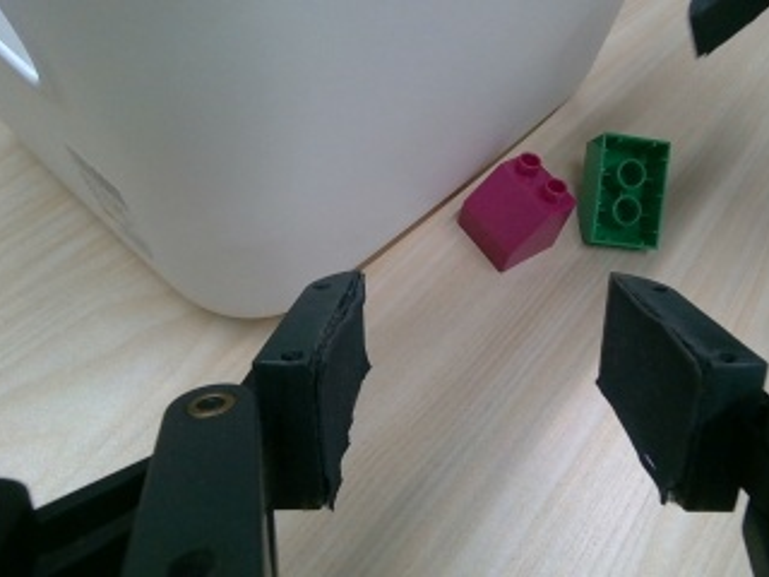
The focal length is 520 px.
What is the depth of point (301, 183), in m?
0.14
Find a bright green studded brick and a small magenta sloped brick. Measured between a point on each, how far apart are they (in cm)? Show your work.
Bright green studded brick: pixel (621, 198), depth ≈ 23.0 cm
Small magenta sloped brick: pixel (515, 212), depth ≈ 20.9 cm
Offset in the image plane ≈ 5.1 cm
Depth offset = 23.0 − 20.9 = 2.1 cm
Total distance = √(offset in the image plane² + depth offset²) = √(5.1² + 2.1²) = 5.5 cm
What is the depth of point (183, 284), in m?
0.16
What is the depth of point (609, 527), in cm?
17.0
